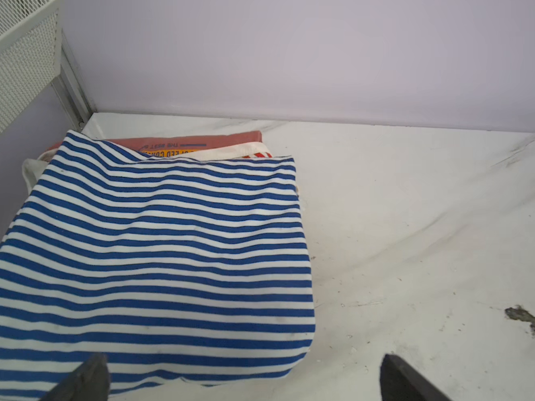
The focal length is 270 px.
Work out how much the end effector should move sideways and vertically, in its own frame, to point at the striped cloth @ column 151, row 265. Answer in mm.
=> left 65 mm, down 25 mm
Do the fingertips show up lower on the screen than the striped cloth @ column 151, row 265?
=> yes
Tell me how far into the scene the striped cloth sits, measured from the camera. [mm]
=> 189 mm
